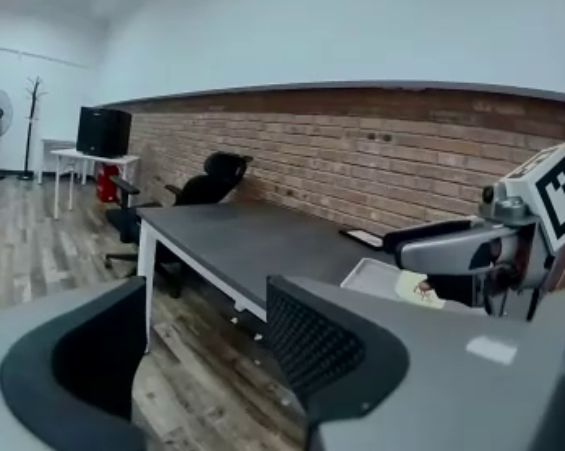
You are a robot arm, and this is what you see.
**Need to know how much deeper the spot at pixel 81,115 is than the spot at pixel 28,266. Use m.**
0.45 m

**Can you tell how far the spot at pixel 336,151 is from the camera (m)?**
1.20 m

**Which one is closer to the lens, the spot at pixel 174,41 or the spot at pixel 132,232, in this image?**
the spot at pixel 132,232

